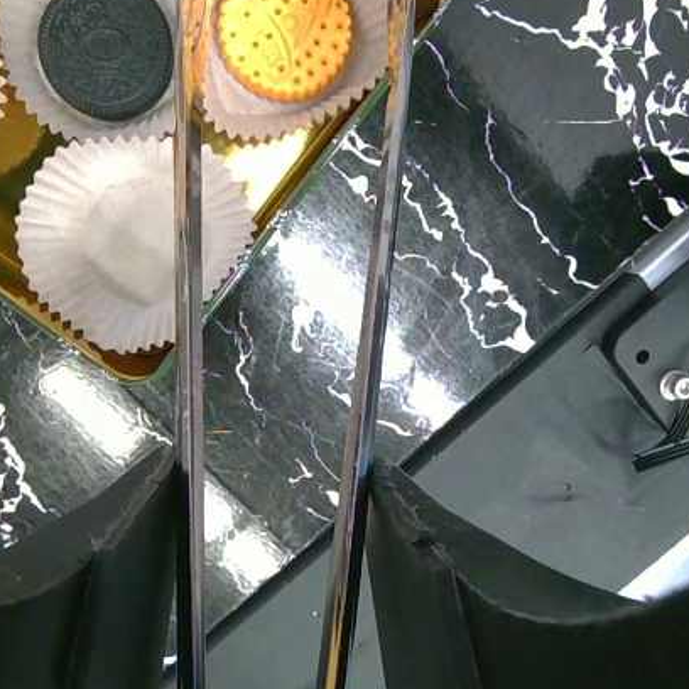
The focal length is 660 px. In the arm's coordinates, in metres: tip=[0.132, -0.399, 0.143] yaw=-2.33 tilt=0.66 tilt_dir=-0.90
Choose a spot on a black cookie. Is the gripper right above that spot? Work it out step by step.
Black cookie: pixel (105, 34)
Going straight down, the gripper lands at: (243, 364)
Offset right in the picture ≈ -0.049 m
Offset up in the picture ≈ 0.119 m
Picture right, in the arm's axes = (cos(yaw), sin(yaw)) = (cos(-2.33), sin(-2.33)) = (-0.688, -0.725)
Picture up, in the arm's axes = (-sin(yaw), cos(yaw)) = (0.725, -0.688)
Move = offset right × picture right + offset up × picture up = -0.049 × (-0.688, -0.725) + 0.119 × (0.725, -0.688) = (0.120, -0.046) m
New position = tip + move = (0.132, -0.399) + (0.120, -0.046) = (0.252, -0.445) m
Distance to move = √(0.120² + (-0.046)²) = 0.129 m
Lined up (within 0.02 m)? 0.129 ≥ 0.02, so no
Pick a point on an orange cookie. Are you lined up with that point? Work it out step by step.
Orange cookie: pixel (286, 24)
Going straight down, the gripper lands at: (243, 364)
Offset right in the picture ≈ 0.014 m
Offset up in the picture ≈ 0.125 m
Picture right, in the arm's axes = (cos(yaw), sin(yaw)) = (cos(-2.33), sin(-2.33)) = (-0.688, -0.725)
Picture up, in the arm's axes = (-sin(yaw), cos(yaw)) = (0.725, -0.688)
Move = offset right × picture right + offset up × picture up = 0.014 × (-0.688, -0.725) + 0.125 × (0.725, -0.688) = (0.081, -0.096) m
New position = tip + move = (0.132, -0.399) + (0.081, -0.096) = (0.213, -0.495) m
Distance to move = √(0.081² + (-0.096)²) = 0.126 m
Lined up (within 0.02 m)? 0.126 ≥ 0.02, so no
